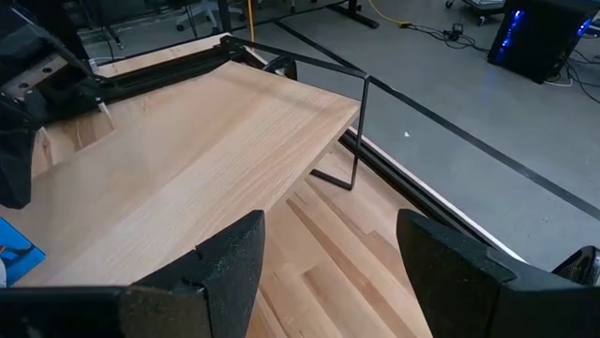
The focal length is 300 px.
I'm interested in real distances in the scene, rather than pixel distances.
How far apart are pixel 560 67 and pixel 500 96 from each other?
1.733 ft

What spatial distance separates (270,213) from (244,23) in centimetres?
323.6

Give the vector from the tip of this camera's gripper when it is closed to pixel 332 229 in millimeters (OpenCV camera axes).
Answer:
(22, 60, 288)

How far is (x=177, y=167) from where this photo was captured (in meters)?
0.271

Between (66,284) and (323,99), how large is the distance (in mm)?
275

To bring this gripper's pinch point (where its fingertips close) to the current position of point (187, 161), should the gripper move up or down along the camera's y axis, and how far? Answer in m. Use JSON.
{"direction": "up", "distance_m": 0.026}

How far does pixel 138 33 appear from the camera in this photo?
9.984 feet

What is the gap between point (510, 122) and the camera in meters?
1.903

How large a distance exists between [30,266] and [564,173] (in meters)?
2.090

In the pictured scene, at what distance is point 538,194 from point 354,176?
1.523 meters

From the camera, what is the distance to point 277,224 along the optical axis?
404 mm

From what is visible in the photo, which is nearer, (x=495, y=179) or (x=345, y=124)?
(x=345, y=124)

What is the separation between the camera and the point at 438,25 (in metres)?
2.985

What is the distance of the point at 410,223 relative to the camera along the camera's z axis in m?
0.094

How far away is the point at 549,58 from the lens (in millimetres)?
2116

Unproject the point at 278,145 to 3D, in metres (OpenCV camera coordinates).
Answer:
(-0.027, -0.022, 0.289)

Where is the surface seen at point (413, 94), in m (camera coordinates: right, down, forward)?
(0.755, -0.530, 2.144)

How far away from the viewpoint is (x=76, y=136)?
1.746 ft

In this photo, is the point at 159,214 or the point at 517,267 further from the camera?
the point at 159,214

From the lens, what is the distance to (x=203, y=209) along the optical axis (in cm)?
23.8

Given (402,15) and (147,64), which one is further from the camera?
(402,15)

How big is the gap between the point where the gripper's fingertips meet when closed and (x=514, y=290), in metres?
0.060

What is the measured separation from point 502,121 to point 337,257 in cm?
199.7

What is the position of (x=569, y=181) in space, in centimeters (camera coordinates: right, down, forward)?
(135.7, 6.4, 155.5)

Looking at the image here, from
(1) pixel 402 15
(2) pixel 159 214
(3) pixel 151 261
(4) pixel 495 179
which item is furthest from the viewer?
(1) pixel 402 15

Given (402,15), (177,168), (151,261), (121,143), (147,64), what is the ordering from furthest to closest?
1. (402,15)
2. (147,64)
3. (121,143)
4. (177,168)
5. (151,261)

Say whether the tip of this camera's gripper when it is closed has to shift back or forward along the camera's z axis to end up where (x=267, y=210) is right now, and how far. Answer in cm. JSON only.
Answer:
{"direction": "forward", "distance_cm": 12.8}
